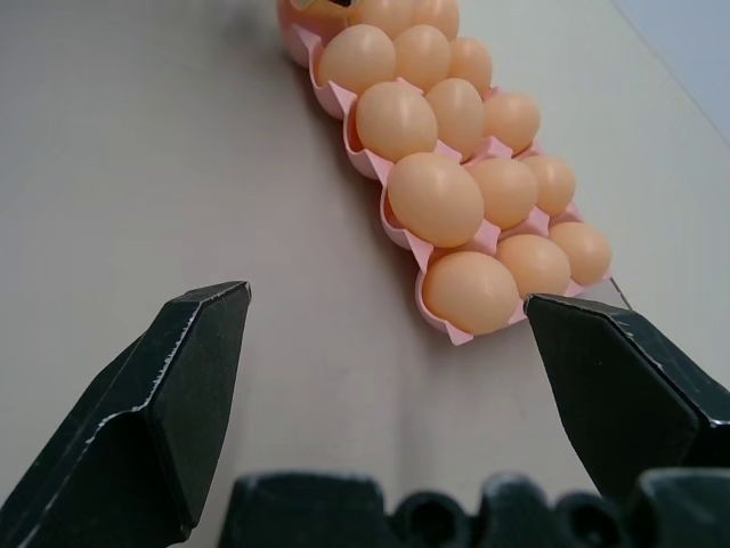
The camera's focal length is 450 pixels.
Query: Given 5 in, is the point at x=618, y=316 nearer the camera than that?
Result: yes
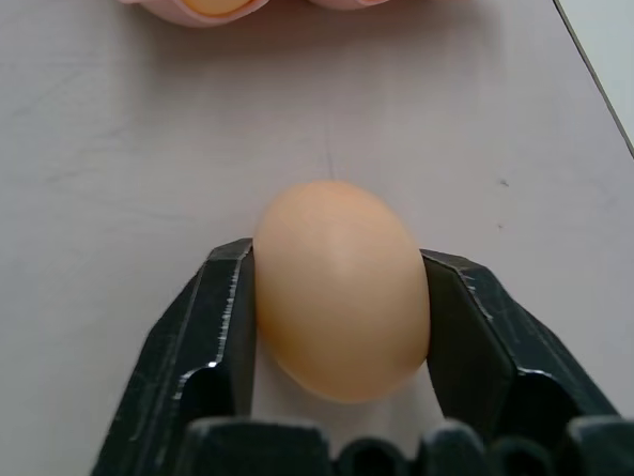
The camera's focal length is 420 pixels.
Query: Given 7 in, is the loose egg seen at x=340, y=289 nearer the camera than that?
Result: yes
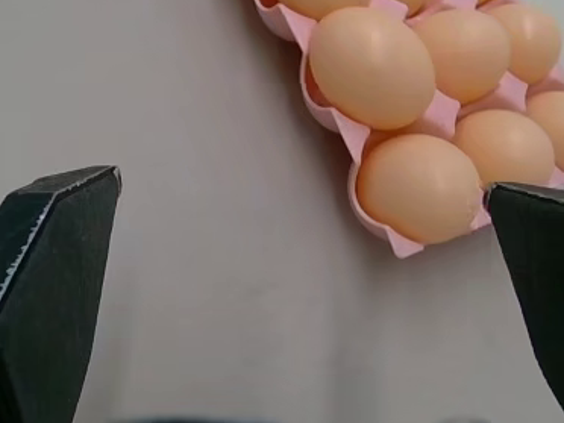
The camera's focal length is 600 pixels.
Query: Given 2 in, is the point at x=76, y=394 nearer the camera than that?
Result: no
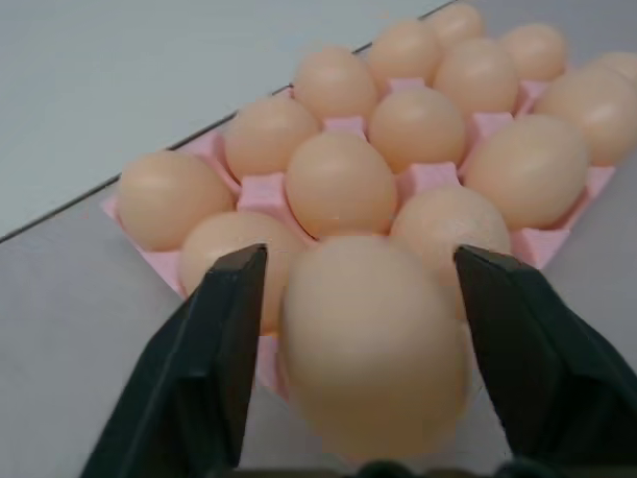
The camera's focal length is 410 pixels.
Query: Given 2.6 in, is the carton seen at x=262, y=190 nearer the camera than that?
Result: no
